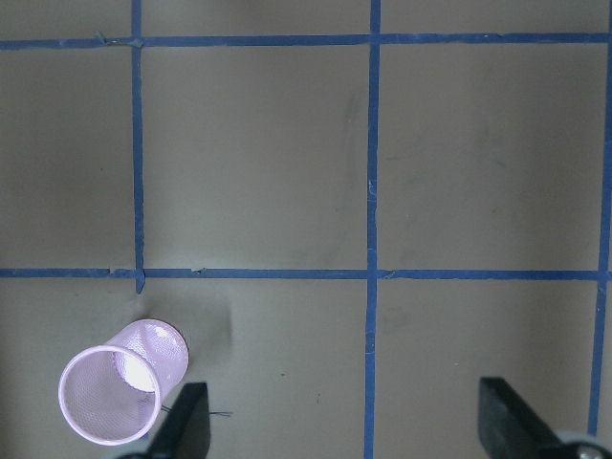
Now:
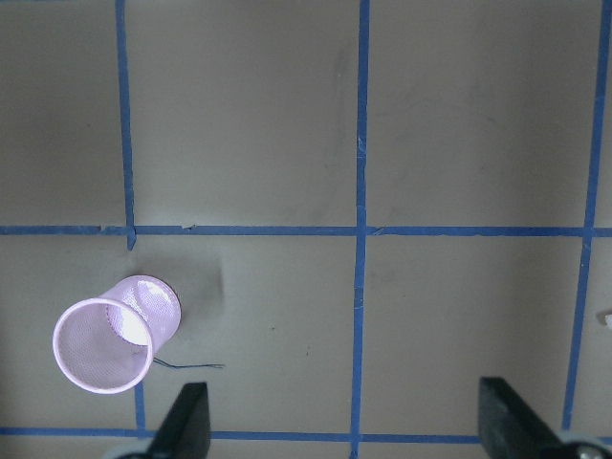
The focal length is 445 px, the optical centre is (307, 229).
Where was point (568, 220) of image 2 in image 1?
[582, 263]
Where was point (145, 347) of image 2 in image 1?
[152, 394]
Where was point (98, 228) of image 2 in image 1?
[108, 270]
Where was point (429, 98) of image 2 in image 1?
[439, 143]
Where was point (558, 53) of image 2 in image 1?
[566, 98]
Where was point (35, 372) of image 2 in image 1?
[38, 419]
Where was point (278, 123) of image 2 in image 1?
[289, 167]
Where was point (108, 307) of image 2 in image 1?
[115, 354]
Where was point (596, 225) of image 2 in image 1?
[610, 268]
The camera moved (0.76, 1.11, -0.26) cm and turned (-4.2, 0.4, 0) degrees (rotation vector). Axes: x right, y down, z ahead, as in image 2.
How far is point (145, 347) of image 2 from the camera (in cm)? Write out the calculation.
Match in image 1: (152, 394)
Lens distortion: small
Corrected for the turn = (152, 394) rotated by (4.2, -0.4, 0) degrees = (152, 358)
Parallax in y = 358 - 347 = 11 px
Pixels from centre = 358 - 229 = 129 px
Depth = (focal length · move down - pixels from centre · move ahead) / parallax = (445 · 1.11 - 129 · (-0.26)) / 11 = (493.95 - (-33.54)) / 11 = 527.49 / 11 = 48.0 cm
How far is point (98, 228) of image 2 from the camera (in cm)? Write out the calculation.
Match in image 1: (108, 270)
Lens distortion: small
Corrected for the turn = (108, 270) rotated by (4.2, -0.4, 0) degrees = (105, 237)
Parallax in y = 237 - 228 = 9 px, too small to triangulate
Estimated depth ≈ 47.9 cm
